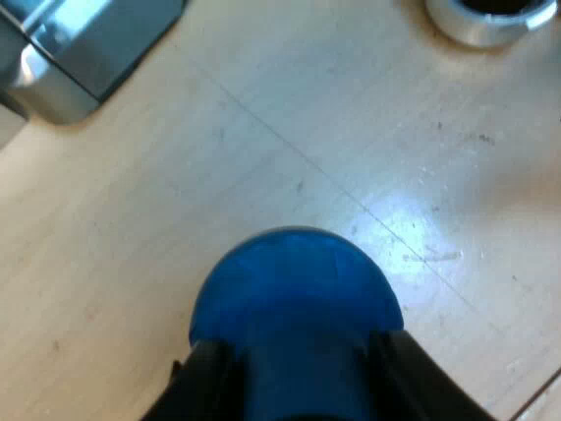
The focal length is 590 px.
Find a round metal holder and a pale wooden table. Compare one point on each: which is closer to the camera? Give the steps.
Round metal holder: at (491, 21), depth ≈ 25.1 cm
Pale wooden table: at (108, 296), depth ≈ 28.7 cm
Depths: 25.1 < 28.7
Answer: round metal holder
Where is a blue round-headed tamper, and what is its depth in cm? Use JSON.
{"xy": [296, 296], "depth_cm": 12.5}
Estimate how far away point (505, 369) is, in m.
0.281
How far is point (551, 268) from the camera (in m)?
0.283
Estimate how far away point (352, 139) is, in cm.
28.9
